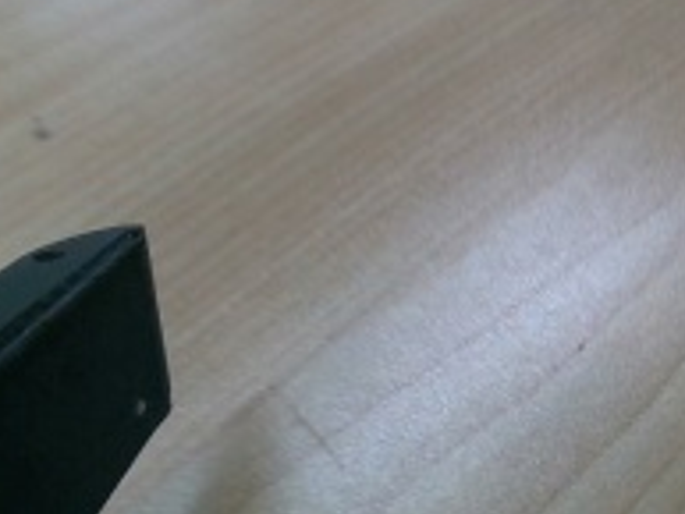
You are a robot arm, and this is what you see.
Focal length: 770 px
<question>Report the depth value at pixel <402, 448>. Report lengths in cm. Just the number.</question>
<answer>11.8</answer>
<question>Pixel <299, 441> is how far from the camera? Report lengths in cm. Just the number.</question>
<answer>12.0</answer>
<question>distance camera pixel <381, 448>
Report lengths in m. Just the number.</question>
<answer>0.118</answer>
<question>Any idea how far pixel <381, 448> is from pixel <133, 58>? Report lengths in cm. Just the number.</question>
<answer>9.2</answer>
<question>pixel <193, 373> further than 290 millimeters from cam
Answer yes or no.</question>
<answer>no</answer>
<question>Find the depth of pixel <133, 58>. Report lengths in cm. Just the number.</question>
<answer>16.0</answer>
